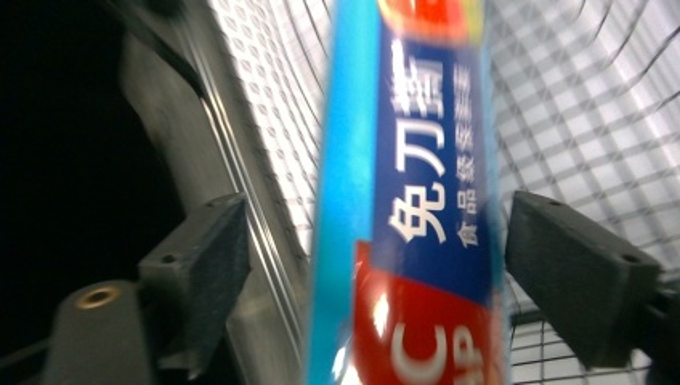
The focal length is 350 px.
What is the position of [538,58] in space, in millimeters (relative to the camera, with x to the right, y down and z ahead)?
(94, -64, 165)

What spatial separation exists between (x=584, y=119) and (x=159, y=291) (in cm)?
18.0

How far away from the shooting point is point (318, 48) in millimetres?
231

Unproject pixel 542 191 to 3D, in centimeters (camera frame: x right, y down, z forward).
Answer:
(9.8, -0.1, 16.7)

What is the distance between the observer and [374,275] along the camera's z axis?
6.8 cm

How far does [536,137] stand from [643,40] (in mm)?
54

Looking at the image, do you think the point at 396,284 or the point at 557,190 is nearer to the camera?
the point at 396,284

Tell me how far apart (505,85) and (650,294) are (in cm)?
13.5

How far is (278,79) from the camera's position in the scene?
24.6 cm

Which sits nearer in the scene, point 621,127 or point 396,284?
point 396,284

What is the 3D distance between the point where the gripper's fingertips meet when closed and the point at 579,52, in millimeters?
130

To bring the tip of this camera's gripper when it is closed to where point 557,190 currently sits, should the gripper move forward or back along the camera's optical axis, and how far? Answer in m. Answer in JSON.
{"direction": "forward", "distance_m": 0.051}

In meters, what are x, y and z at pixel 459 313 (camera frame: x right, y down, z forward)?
(0.024, 0.024, 0.070)

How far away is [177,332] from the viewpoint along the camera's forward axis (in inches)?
2.65

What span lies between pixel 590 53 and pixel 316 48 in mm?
153

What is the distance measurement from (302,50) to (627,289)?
0.737ft

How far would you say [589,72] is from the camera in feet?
0.51

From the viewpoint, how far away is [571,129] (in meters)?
0.16

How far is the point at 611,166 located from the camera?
153 millimetres

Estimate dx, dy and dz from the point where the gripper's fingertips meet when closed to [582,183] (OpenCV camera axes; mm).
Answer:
(102, -12, 45)

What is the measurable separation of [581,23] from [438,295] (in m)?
0.15

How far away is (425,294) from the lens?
7.3cm

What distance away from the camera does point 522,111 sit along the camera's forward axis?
0.17 m
